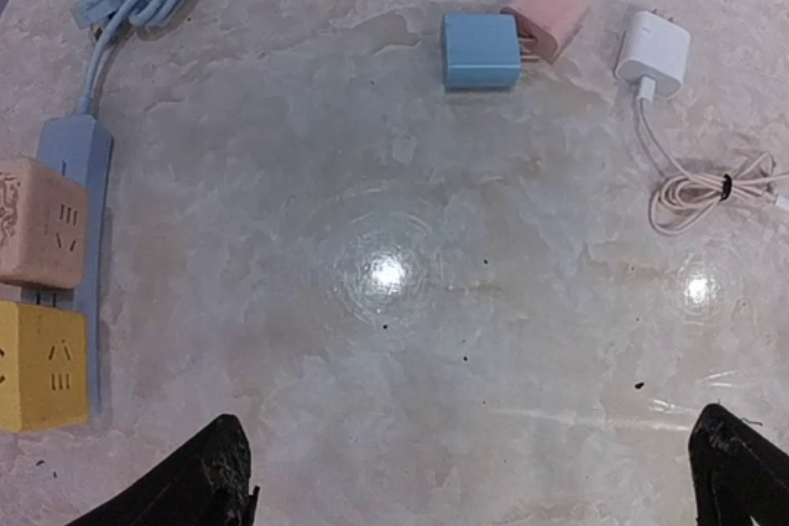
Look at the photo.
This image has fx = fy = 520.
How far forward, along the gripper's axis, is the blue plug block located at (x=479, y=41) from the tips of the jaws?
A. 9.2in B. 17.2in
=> A.
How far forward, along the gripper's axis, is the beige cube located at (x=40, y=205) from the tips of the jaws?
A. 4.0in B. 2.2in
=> A.
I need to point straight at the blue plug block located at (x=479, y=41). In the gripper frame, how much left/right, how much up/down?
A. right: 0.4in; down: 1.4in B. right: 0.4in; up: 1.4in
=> B.
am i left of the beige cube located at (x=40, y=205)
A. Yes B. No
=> B.
